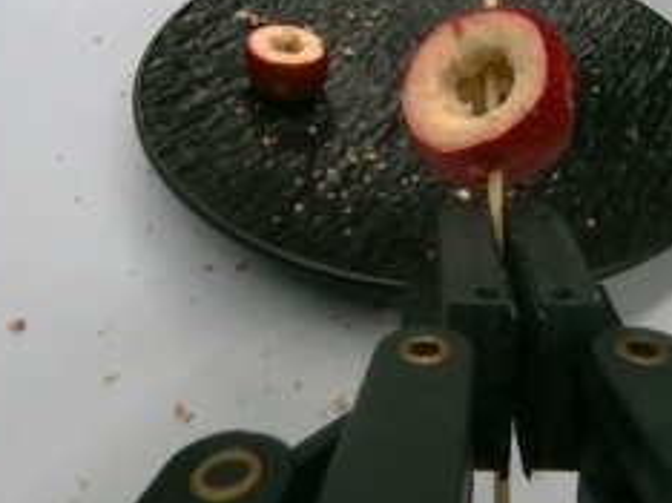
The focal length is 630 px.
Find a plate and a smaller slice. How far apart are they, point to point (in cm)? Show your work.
Plate: at (638, 142), depth ≈ 21.7 cm
Smaller slice: at (285, 58), depth ≈ 21.1 cm
Offset in the image plane ≈ 12.5 cm
Depth offset = 21.7 − 21.1 = 0.6 cm
Straight-line distance = √(offset in the image plane² + depth offset²) = √(12.5² + 0.6²) = 12.5 cm
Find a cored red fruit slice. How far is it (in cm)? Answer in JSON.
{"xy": [486, 96], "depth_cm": 9.3}
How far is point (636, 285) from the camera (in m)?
0.190
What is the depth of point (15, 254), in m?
0.181
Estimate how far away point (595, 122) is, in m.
0.229
